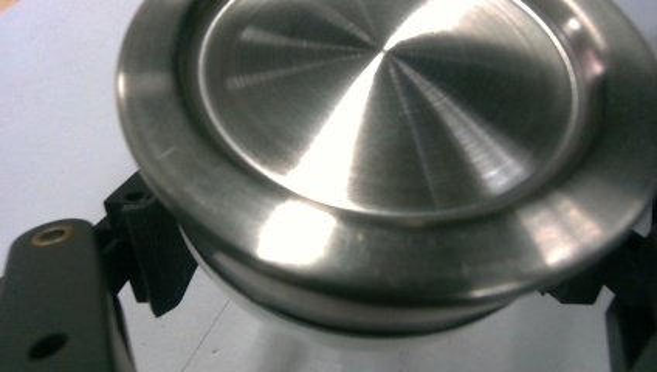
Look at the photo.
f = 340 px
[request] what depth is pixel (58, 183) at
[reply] 20.3cm
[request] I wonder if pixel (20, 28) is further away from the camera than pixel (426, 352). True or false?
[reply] True
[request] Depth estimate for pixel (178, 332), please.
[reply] 16.7cm
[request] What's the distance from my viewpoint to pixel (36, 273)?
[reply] 6.0cm
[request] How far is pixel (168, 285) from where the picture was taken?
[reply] 8.4cm
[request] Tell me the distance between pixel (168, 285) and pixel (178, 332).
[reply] 10.2cm
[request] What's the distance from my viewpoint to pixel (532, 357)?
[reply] 16.8cm
